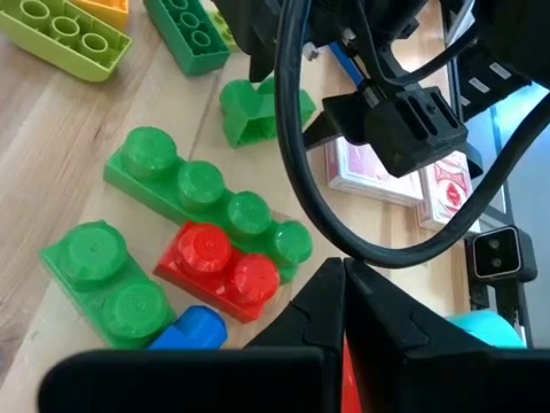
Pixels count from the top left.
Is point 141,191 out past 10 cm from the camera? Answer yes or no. yes
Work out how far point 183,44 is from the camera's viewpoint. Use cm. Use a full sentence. The z-distance from the camera to point 183,44 is 26.0 cm.
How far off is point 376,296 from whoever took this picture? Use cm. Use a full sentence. Along the camera's viewing axis, point 376,296 is 7.7 cm out.
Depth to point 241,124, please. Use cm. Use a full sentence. Point 241,124 appears at a camera distance of 25.5 cm.
